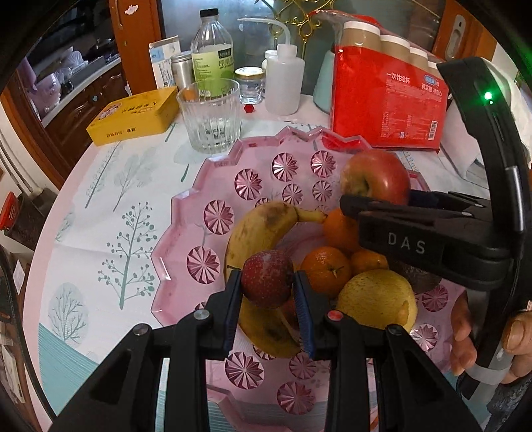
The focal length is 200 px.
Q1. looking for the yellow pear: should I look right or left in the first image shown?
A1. Right

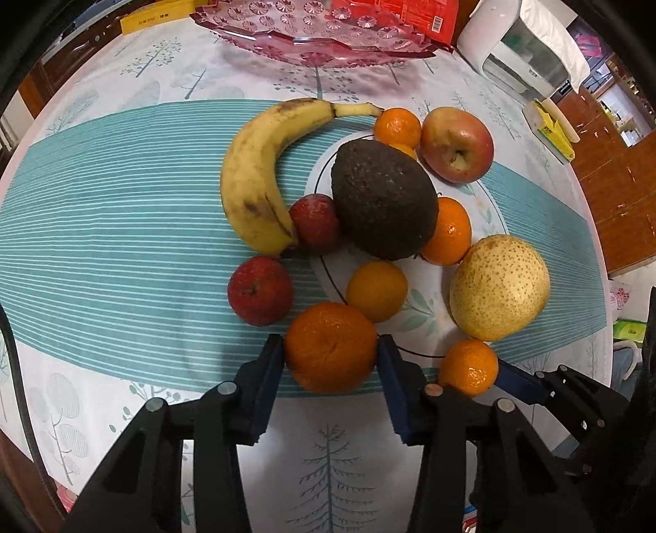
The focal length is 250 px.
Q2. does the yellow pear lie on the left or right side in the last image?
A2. Right

